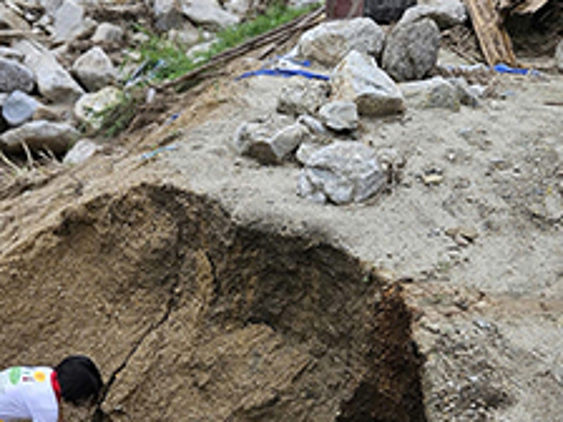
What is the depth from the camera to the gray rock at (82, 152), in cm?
620.9
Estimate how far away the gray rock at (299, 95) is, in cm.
489.5
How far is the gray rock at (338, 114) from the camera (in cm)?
455.9
